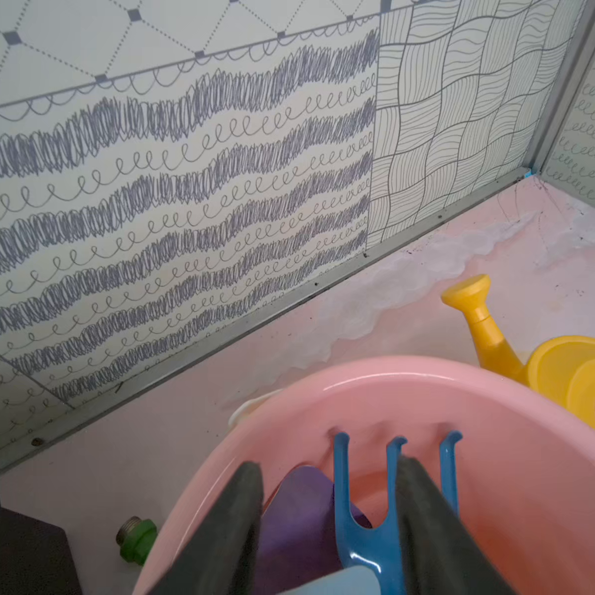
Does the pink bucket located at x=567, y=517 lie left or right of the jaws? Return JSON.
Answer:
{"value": "right"}
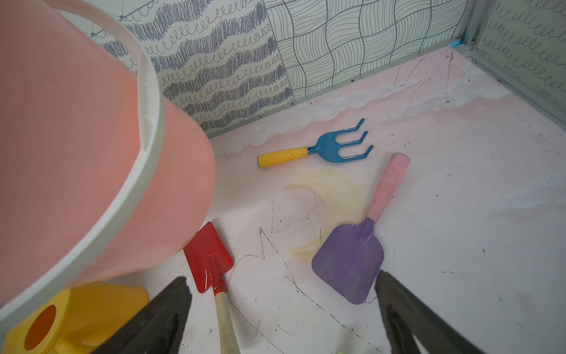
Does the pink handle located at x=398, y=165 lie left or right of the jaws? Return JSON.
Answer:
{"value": "right"}
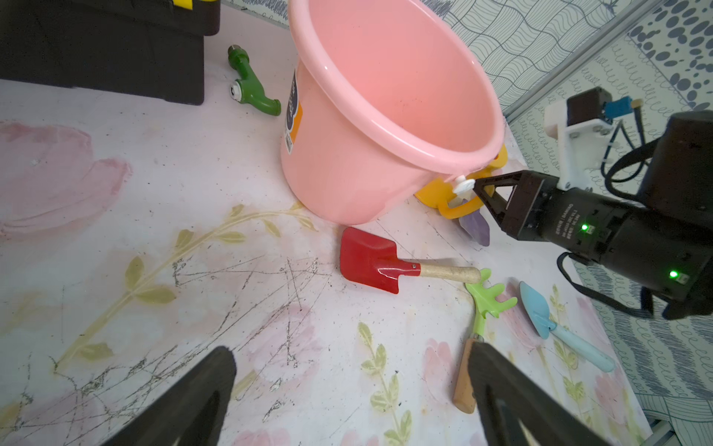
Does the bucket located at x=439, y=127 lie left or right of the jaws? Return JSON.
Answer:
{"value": "right"}
